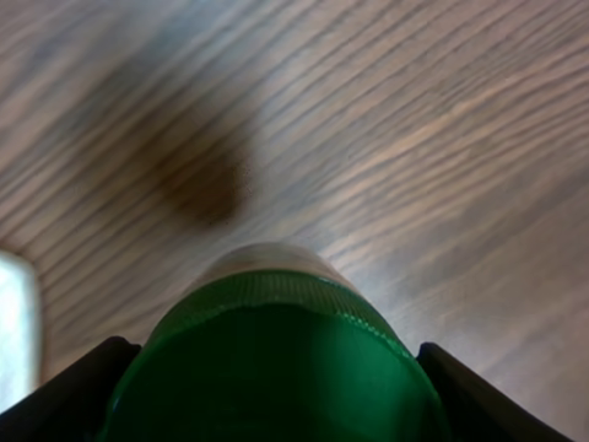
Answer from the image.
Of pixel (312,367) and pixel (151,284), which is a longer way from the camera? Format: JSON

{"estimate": "pixel (151,284)"}

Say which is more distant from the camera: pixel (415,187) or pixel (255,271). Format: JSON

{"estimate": "pixel (415,187)"}

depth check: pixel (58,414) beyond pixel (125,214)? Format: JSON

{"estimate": false}

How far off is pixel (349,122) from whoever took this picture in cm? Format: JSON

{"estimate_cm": 19.7}

